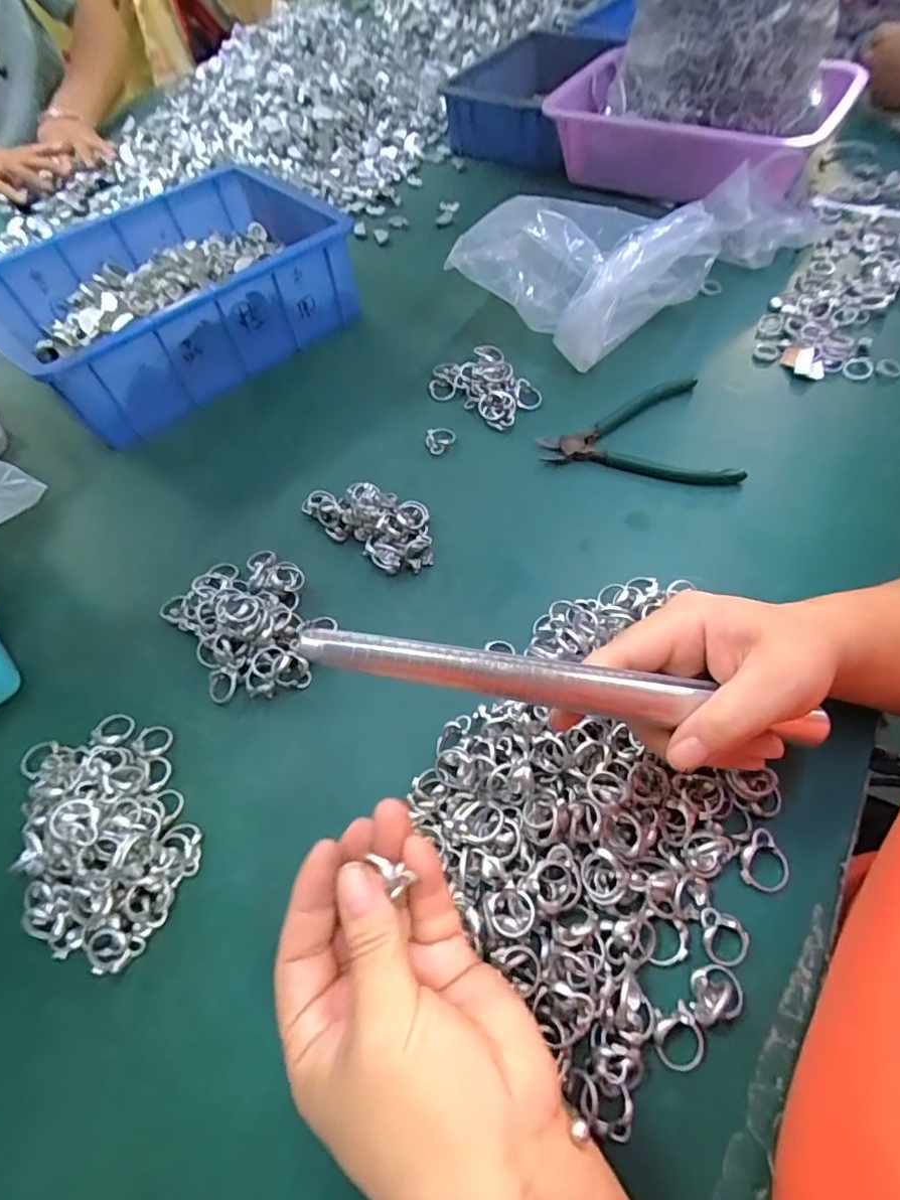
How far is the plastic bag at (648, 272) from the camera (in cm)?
51.8
